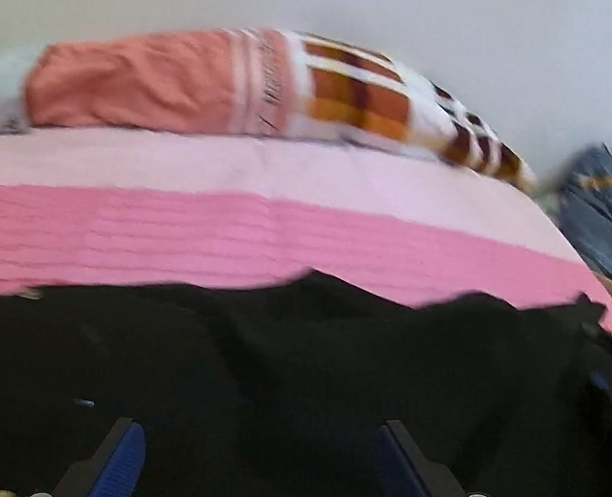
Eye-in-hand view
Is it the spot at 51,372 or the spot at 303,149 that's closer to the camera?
spot at 51,372

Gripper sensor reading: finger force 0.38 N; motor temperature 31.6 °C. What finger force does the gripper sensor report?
The reported finger force is 0.38 N.

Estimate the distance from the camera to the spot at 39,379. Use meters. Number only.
0.151

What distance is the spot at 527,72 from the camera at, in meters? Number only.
0.694

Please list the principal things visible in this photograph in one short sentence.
The view contains a bed with a pink striped cover, a pillow or bundle in a patterned cloth, a black cloth, some blue fabric, a pale wall and the gripper's fingers.

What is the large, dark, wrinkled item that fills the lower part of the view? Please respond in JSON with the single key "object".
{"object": "black cloth"}

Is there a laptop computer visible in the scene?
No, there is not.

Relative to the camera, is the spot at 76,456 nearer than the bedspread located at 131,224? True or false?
true

